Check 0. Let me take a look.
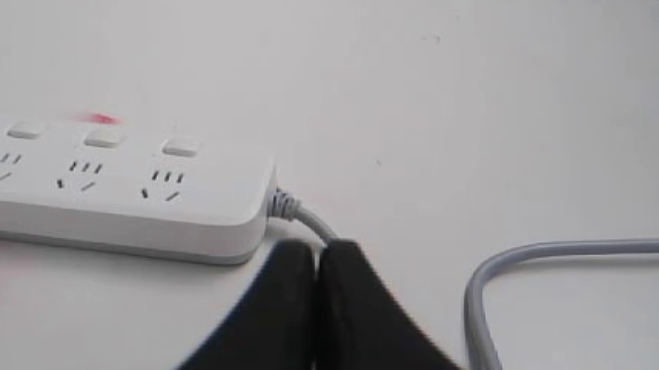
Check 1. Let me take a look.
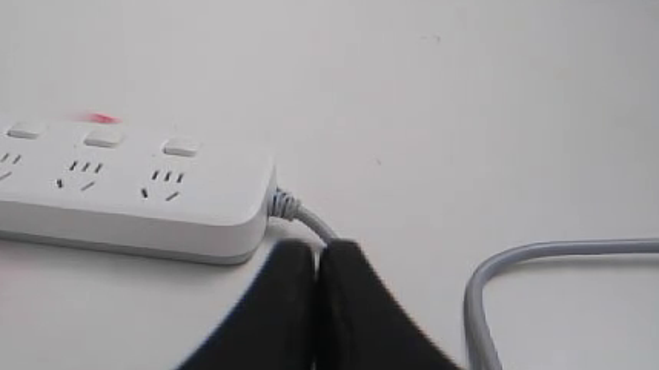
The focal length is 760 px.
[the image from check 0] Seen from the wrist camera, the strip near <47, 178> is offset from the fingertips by 12.8 cm to the left.
